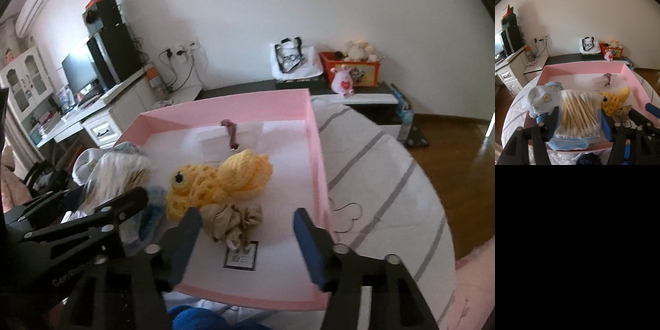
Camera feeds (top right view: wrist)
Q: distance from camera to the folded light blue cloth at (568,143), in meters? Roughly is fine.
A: About 0.09 meters.
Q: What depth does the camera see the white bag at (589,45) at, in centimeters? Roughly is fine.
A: About 101 centimeters.
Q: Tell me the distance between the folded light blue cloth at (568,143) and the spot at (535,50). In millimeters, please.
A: About 1339 millimeters.
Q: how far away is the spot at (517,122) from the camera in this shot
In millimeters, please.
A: About 188 millimeters.
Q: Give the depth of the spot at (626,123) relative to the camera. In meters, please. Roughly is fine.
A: About 0.17 meters.
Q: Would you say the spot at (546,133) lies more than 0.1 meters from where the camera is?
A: No.
